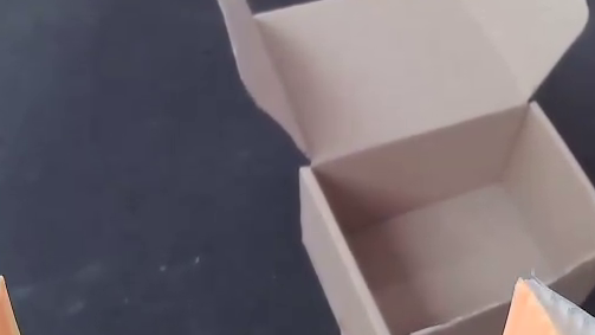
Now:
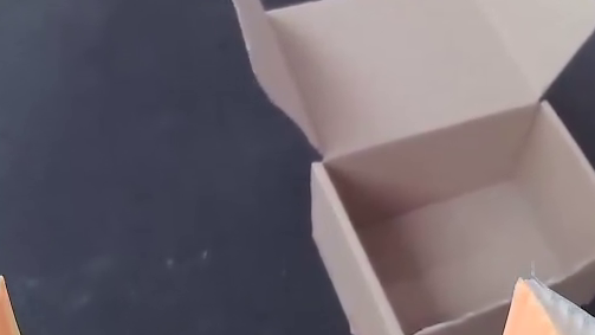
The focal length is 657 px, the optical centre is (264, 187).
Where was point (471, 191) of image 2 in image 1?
[461, 193]
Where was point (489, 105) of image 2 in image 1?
[477, 108]
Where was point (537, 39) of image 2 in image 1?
[526, 41]
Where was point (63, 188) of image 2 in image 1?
[55, 195]
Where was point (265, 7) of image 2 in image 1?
[253, 11]
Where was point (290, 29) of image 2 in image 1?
[277, 32]
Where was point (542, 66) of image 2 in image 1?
[531, 68]
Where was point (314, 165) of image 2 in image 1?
[302, 169]
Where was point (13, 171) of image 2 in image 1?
[6, 177]
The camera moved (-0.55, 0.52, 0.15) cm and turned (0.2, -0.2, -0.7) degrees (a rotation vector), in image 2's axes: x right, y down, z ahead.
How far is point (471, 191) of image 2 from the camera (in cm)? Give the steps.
In image 1: (461, 193)
Lens distortion: too large to triangulate
Depth by eye ≈ 47.8 cm
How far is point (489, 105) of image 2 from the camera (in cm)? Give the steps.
In image 1: (477, 108)
Lens distortion: too large to triangulate
Depth by eye ≈ 41.0 cm
